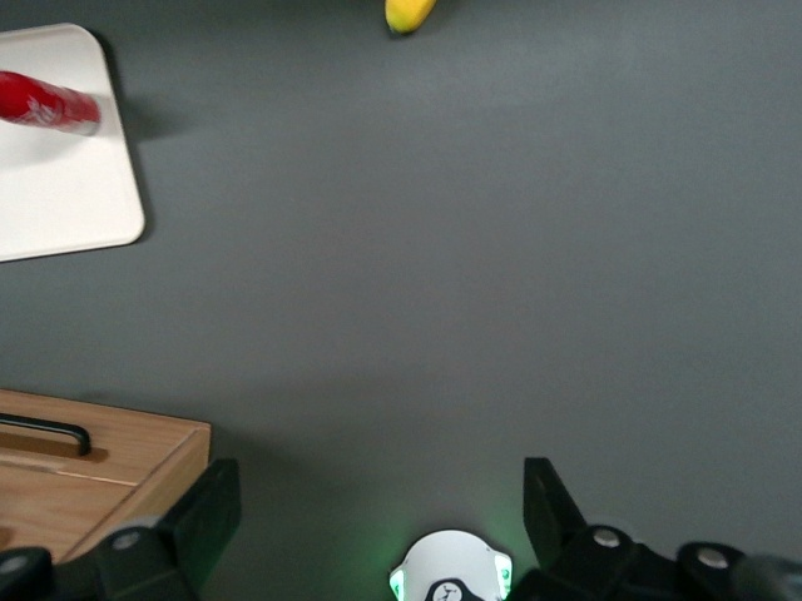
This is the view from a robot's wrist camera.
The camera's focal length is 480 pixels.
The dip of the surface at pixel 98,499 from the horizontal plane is 89°.
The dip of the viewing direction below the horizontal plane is 78°.
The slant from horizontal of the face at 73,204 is 0°.
